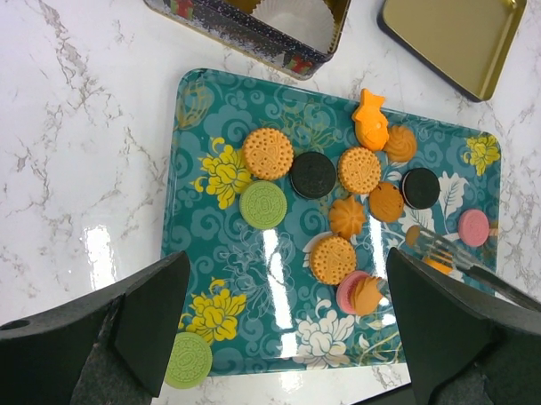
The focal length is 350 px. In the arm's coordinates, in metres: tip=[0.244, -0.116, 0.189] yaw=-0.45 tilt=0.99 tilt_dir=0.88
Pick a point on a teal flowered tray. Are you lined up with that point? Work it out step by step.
Teal flowered tray: pixel (255, 302)
Spot straight below the gripper: (222, 248)
Gap right in the picture ≈ 0.032 m
Gap up in the picture ≈ -0.051 m
Picture right, in the arm's axes = (cos(yaw), sin(yaw)) = (cos(-0.45), sin(-0.45)) = (0.900, -0.435)
Picture up, in the arm's axes = (-sin(yaw), cos(yaw)) = (0.435, 0.900)
Move = gap right × picture right + gap up × picture up = 0.032 × (0.900, -0.435) + (-0.051) × (0.435, 0.900) = (0.007, -0.060) m
Target = tip + move = (0.244, -0.116) + (0.007, -0.060) = (0.251, -0.176) m
Length of the move = √(0.007² + (-0.060)²) = 0.060 m
Lined up (within 0.02 m)? 0.060 ≥ 0.02, so no
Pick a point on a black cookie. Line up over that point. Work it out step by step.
Black cookie: pixel (313, 172)
Spot straight below the gripper: (222, 248)
Gap right in the picture ≈ 0.083 m
Gap up in the picture ≈ 0.070 m
Picture right, in the arm's axes = (cos(yaw), sin(yaw)) = (cos(-0.45), sin(-0.45)) = (0.900, -0.435)
Picture up, in the arm's axes = (-sin(yaw), cos(yaw)) = (0.435, 0.900)
Move = gap right × picture right + gap up × picture up = 0.083 × (0.900, -0.435) + 0.070 × (0.435, 0.900) = (0.105, 0.027) m
Target = tip + move = (0.244, -0.116) + (0.105, 0.027) = (0.349, -0.089) m
Length of the move = √(0.105² + 0.027²) = 0.108 m
Lined up before moving (within 0.02 m)? 0.108 ≥ 0.02, so no
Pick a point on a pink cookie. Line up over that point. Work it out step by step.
Pink cookie: pixel (473, 222)
Spot straight below the gripper: (222, 248)
Gap right in the picture ≈ 0.294 m
Gap up in the picture ≈ 0.026 m
Picture right, in the arm's axes = (cos(yaw), sin(yaw)) = (cos(-0.45), sin(-0.45)) = (0.900, -0.435)
Picture up, in the arm's axes = (-sin(yaw), cos(yaw)) = (0.435, 0.900)
Move = gap right × picture right + gap up × picture up = 0.294 × (0.900, -0.435) + 0.026 × (0.435, 0.900) = (0.276, -0.104) m
Target = tip + move = (0.244, -0.116) + (0.276, -0.104) = (0.520, -0.220) m
Length of the move = √(0.276² + (-0.104)²) = 0.295 m
Lined up before moving (within 0.02 m)? 0.295 ≥ 0.02, so no
